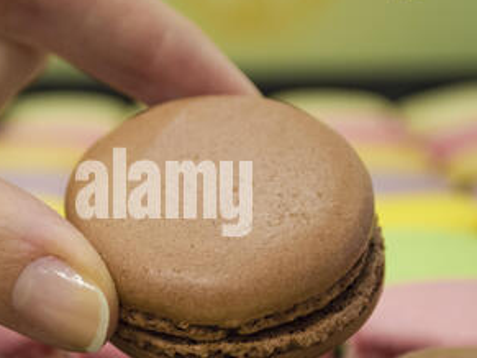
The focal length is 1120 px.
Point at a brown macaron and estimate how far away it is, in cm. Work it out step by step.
Position in the image: (240, 266)
Opposite edges: (79, 165), (374, 302)
Apparent size = √((374 − 79)² + (302 − 165)²) = 325 px
Physical size ≈ 4.7 cm
Distance = focal length × physical size ÷ apparent size = 1120 × 4.7 ÷ 325 = 16.2 cm
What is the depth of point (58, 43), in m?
0.216
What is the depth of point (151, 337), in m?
0.163
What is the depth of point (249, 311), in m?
0.156
